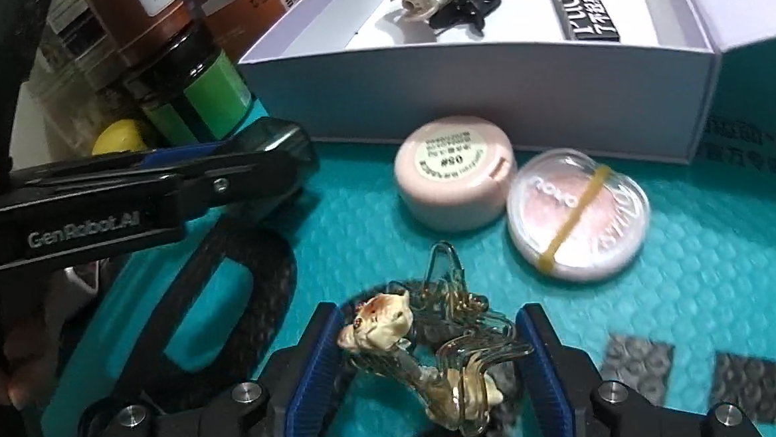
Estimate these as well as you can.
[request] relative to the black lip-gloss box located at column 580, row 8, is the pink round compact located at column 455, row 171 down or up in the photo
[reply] down
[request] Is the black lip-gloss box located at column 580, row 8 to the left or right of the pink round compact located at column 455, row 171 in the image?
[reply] right
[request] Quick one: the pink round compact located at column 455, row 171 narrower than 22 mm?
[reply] no
